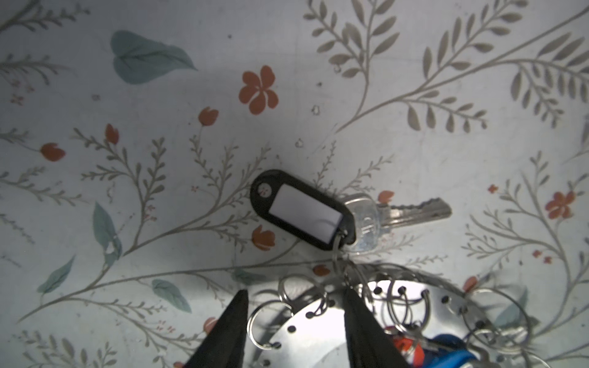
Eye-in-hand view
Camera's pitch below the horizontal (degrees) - 78 deg
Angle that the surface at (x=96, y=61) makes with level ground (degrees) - 0 deg
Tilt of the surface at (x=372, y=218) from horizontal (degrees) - 1 deg
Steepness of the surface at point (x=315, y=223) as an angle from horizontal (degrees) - 2 deg
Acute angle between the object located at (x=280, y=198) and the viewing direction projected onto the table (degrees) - 62 deg
